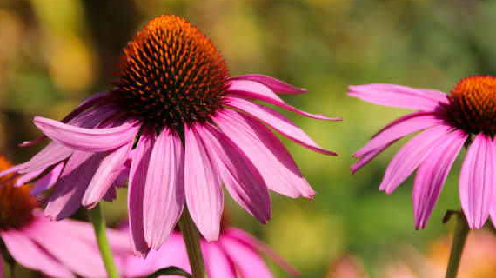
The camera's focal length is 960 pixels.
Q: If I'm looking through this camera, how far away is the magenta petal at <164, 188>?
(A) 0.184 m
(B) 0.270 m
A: (B)
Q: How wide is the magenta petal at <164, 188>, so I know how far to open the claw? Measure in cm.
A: 1.1 cm
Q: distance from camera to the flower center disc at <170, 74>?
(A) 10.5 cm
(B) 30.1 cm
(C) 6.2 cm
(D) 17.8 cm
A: (B)
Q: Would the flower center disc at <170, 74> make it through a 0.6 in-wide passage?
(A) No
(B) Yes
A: (A)
